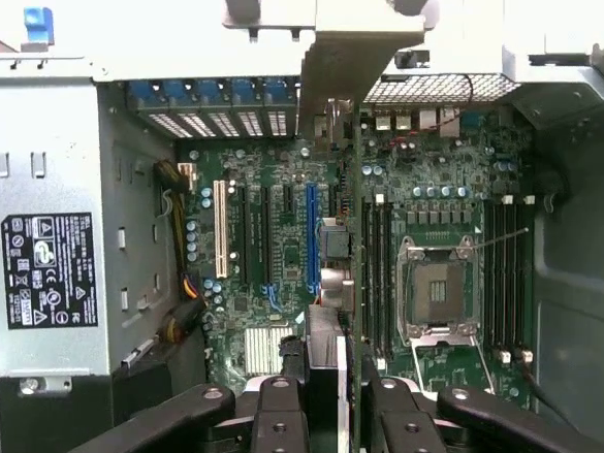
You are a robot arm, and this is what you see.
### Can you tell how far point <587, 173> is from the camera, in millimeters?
309mm

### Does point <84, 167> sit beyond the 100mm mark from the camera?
yes

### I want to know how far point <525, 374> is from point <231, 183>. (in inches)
12.3in

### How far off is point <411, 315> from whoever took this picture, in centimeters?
37.4cm

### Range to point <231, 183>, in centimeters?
36.1cm

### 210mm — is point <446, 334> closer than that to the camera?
no

